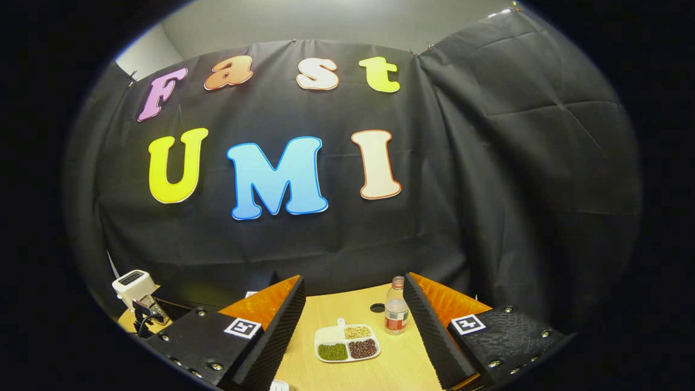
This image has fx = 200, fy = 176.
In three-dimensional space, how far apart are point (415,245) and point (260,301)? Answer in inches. 28.3
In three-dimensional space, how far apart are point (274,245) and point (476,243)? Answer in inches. 29.7
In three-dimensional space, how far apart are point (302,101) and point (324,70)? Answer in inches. 8.4
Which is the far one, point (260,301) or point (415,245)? point (415,245)
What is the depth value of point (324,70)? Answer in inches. 25.8
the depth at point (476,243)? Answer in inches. 24.7
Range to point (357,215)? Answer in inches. 26.2
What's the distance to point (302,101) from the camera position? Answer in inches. 24.9
